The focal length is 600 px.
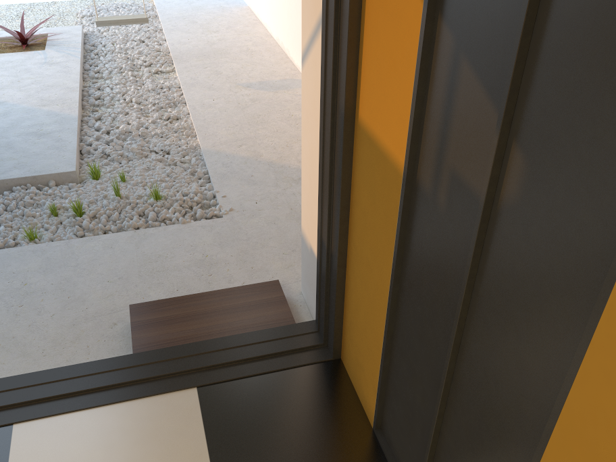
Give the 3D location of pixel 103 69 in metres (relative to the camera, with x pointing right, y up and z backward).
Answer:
(-1.89, 1.49, -5.65)

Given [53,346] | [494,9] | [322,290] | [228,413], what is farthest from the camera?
[53,346]

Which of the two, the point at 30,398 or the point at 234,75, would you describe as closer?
the point at 30,398

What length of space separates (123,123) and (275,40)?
7.49 ft

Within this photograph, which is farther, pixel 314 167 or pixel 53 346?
pixel 53 346

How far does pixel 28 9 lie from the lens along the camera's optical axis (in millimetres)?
7503

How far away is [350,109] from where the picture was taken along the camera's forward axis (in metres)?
1.80

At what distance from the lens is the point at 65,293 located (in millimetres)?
2920

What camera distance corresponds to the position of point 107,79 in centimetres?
553

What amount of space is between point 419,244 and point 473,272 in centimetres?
29

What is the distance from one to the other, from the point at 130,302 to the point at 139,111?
8.02ft

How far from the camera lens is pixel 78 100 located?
4.81 meters

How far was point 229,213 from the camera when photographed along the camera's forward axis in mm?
3550

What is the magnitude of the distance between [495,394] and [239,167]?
2.99 metres

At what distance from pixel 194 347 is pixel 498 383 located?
58.2 inches

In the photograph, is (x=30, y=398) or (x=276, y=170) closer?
(x=30, y=398)

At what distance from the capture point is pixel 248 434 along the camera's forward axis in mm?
2070

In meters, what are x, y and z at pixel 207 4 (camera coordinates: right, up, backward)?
(-1.23, 2.75, -7.51)

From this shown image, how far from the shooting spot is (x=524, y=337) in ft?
3.69

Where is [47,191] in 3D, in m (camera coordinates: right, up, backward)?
(-1.63, 0.25, -3.76)

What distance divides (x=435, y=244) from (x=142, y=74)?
4.80 meters

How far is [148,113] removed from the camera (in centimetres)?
489

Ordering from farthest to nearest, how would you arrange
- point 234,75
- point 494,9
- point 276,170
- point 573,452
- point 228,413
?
point 234,75 > point 276,170 > point 228,413 > point 494,9 > point 573,452
